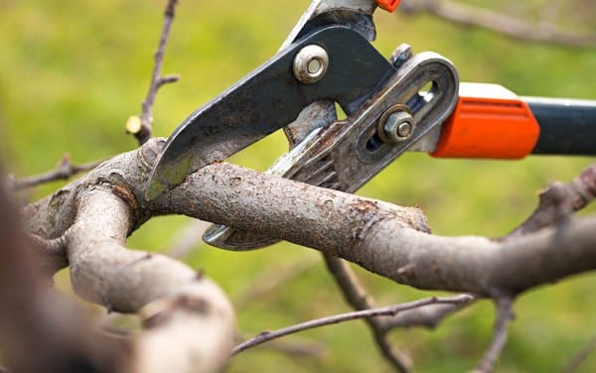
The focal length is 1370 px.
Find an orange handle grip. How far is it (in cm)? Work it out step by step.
Position in the image: (488, 125)
Endpoints: (441, 130), (536, 121)
Size in the image = sqrt((536 - 441)^2 + (130 - 121)^2) = 95 px
Actual size: about 5.0 cm
Distance from the camera = focal length * actual size / size in the image = 1370 * 5.0 / 95 = 72.1 cm
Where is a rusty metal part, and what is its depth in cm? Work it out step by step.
Position in the image: (360, 139)
Endpoints: (217, 246), (453, 69)
Size in the image = sqrt((453 - 217)^2 + (246 - 69)^2) = 295 px
Actual size: about 14.5 cm
Distance from the camera = focal length * actual size / size in the image = 1370 * 14.5 / 295 = 67.3 cm
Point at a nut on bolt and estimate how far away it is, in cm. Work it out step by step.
Position in the image: (311, 63)
Endpoints: (302, 82), (319, 46)
Size in the image = sqrt((319 - 302)^2 + (82 - 46)^2) = 40 px
Actual size: about 1.9 cm
Distance from the camera = focal length * actual size / size in the image = 1370 * 1.9 / 40 = 65.1 cm
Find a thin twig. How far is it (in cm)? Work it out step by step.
Position in the image: (347, 318)
Endpoints: (231, 350), (470, 297)
Size in the image = sqrt((470 - 231)^2 + (350 - 297)^2) = 245 px
Actual size: about 11.4 cm
Distance from the camera = focal length * actual size / size in the image = 1370 * 11.4 / 245 = 63.7 cm
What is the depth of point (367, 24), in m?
0.678
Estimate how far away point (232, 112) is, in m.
0.630
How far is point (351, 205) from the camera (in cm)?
59.2
